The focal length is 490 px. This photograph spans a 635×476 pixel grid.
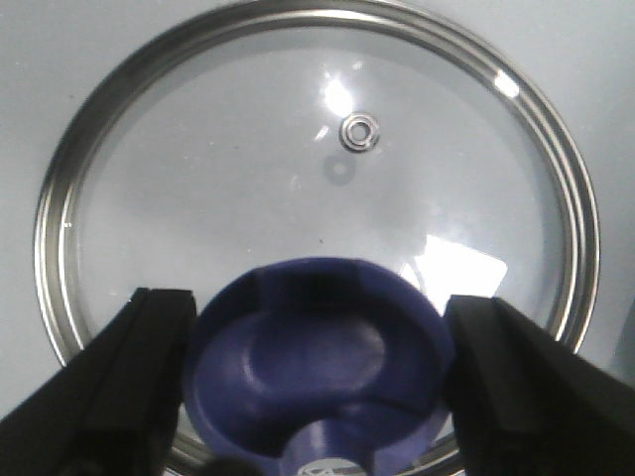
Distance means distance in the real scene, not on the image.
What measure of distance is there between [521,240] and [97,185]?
0.140m

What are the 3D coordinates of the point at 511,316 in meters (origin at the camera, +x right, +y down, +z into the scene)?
(0.040, 0.021, 0.102)

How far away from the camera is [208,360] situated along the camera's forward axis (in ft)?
0.320

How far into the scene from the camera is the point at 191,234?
0.532 feet

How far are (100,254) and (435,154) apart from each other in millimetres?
115

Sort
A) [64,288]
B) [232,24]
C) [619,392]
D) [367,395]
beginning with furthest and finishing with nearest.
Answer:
1. [64,288]
2. [232,24]
3. [367,395]
4. [619,392]

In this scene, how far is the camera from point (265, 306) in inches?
3.96

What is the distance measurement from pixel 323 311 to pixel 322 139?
69 mm

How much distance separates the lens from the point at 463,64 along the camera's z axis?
146 millimetres

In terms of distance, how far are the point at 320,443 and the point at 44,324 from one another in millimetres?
115

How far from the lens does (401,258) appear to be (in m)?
0.167

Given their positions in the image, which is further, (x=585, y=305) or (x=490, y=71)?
(x=585, y=305)

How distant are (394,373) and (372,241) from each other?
0.226ft

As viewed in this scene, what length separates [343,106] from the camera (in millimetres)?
151

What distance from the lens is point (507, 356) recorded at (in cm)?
9.4

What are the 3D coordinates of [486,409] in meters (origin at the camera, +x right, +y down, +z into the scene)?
(0.029, 0.034, 0.085)

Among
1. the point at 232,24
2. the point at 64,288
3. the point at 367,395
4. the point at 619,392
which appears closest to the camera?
the point at 619,392

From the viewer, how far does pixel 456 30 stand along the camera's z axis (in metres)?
0.142

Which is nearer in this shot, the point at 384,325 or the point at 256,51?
the point at 384,325

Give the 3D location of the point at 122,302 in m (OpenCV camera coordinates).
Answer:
(-0.067, 0.030, 0.168)

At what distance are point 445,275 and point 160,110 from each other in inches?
4.26

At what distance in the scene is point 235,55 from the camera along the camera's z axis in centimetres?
14.5

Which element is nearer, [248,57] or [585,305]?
[248,57]
